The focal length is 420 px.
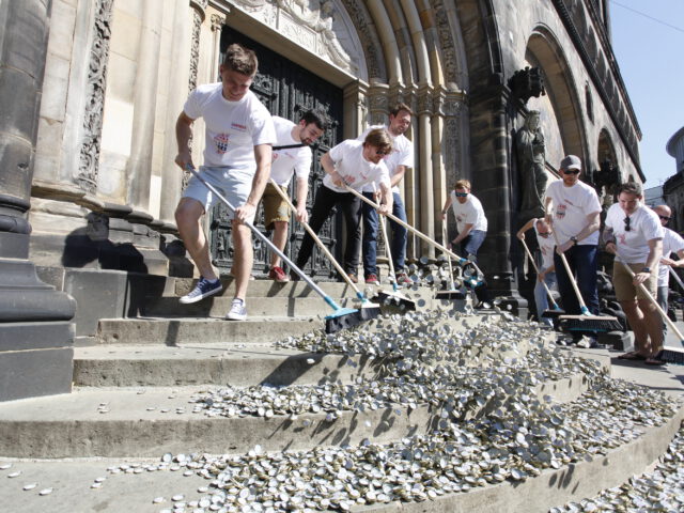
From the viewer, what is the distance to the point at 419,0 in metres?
8.49

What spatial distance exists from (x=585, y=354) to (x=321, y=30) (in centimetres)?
643

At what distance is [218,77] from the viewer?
5.51 metres

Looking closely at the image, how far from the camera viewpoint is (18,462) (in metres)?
1.67

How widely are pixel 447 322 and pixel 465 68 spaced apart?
25.3 feet

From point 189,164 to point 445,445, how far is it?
2.58 m

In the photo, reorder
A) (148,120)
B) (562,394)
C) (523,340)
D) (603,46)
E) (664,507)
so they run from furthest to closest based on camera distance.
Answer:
(603,46) → (148,120) → (523,340) → (562,394) → (664,507)

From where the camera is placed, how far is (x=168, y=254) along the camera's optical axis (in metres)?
3.99

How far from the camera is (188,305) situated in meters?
3.21

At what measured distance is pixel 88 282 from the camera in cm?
274

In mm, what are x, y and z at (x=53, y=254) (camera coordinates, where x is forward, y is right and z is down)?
(2752, -1881, -10)

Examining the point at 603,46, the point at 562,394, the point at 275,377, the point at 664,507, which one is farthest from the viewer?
the point at 603,46

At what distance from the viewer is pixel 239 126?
304cm

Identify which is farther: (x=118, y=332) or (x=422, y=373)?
(x=118, y=332)

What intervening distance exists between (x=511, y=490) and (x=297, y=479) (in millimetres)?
798

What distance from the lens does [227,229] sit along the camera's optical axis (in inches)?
223

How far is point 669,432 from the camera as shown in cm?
245

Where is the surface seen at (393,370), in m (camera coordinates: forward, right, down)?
(2.31, 0.28, 0.62)

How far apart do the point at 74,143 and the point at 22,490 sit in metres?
2.48

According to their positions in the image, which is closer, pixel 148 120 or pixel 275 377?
pixel 275 377

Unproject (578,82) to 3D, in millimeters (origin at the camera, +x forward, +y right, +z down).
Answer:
(14734, 8277, -6072)

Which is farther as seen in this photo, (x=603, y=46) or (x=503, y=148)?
(x=603, y=46)

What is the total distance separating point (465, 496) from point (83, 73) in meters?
3.73
